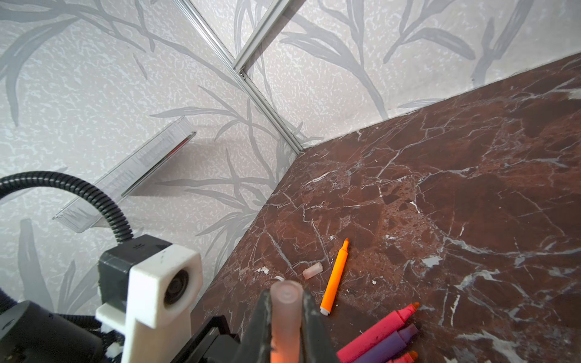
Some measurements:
Operator: Between point <499, 314> and point <491, 113>, what's the distance?
a: 1083 mm
b: 315 mm
c: 2008 mm
d: 584 mm
Robot: b: 315 mm
Operator: In terms of distance to the camera, which is greater: point <491, 113> or point <499, 314>?
a: point <491, 113>
b: point <499, 314>
Robot: a: point <491, 113>
Operator: What's the z-distance of point <434, 166> from the camera?
a: 354 mm
b: 584 mm
Robot: a: 354 mm
Operator: Going by depth from the camera, is point <422, 170> the nearer one relative to point <251, 137>?
a: No
b: Yes
Robot: b: Yes
Operator: Guess how far point <94, 139> is from the lens.
a: 1087 mm
b: 144 mm
c: 282 mm
d: 554 mm
Robot: d: 554 mm
